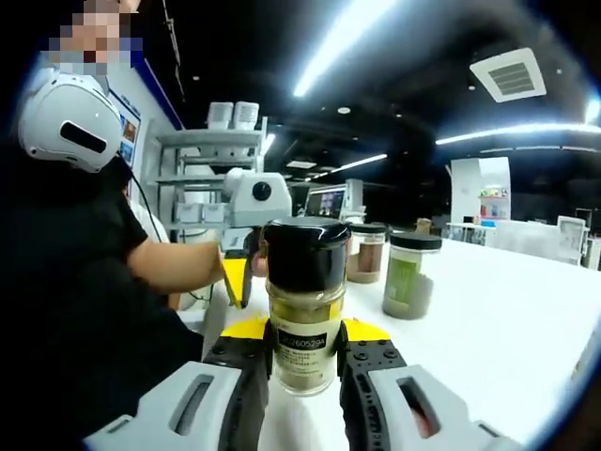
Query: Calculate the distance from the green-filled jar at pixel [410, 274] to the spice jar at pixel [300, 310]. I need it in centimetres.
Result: approximately 21.8 centimetres
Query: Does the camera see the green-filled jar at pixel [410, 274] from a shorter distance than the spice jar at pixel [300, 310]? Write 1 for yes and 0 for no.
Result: 0
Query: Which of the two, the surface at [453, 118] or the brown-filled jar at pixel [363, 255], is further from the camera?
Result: the surface at [453, 118]
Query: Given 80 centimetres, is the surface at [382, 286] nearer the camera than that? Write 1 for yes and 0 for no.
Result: 1
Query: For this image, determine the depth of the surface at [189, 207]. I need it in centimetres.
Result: approximately 213.6 centimetres
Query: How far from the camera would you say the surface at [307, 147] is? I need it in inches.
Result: approximately 181.4 inches
